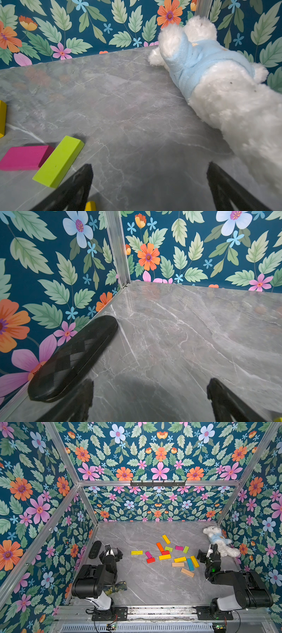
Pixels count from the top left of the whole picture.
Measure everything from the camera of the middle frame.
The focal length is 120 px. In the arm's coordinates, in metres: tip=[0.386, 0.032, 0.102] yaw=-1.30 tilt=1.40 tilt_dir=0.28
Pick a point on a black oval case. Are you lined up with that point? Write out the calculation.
Black oval case: at (72, 356)
Going straight down, the gripper lands at: (156, 420)
Error right in the picture ≈ -0.126 m
Error up in the picture ≈ 0.065 m
Picture right, in the arm's axes = (cos(yaw), sin(yaw)) = (cos(-1.30), sin(-1.30)) = (0.267, -0.964)
Picture up, in the arm's axes = (-sin(yaw), cos(yaw)) = (0.964, 0.267)
Move = error right * picture right + error up * picture up = -0.126 * (0.267, -0.964) + 0.065 * (0.964, 0.267) = (0.029, 0.139) m
Target = tip + move = (0.386, 0.032) + (0.029, 0.139) = (0.415, 0.171) m
Length of the move = sqrt(0.029^2 + 0.139^2) = 0.142 m
Lined up (within 0.02 m)? 0.142 >= 0.02, so no
